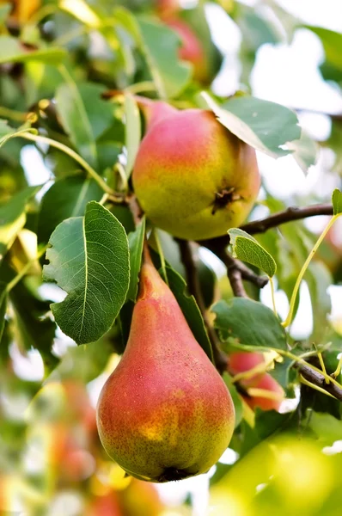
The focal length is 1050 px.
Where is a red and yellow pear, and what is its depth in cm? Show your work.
Position in the image: (164, 394)
Opposite edges: (147, 256), (171, 480)
Size in pixels = sqrt((171 - 147)^2 + (480 - 256)^2) = 225 px
True size: about 11.1 cm
Distance = focal length * true size / size in pixels = 1050 * 11.1 / 225 = 51.8 cm
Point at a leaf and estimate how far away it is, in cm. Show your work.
Position in the image: (88, 272)
Opposite edges: (85, 342), (94, 201)
Size in pixels = sqrt((94 - 85)^2 + (342 - 201)^2) = 141 px
True size: about 7.1 cm
Distance = focal length * true size / size in pixels = 1050 * 7.1 / 141 = 52.9 cm
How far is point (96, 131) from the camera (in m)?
0.737
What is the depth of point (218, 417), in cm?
51.7
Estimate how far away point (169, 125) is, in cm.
60.1
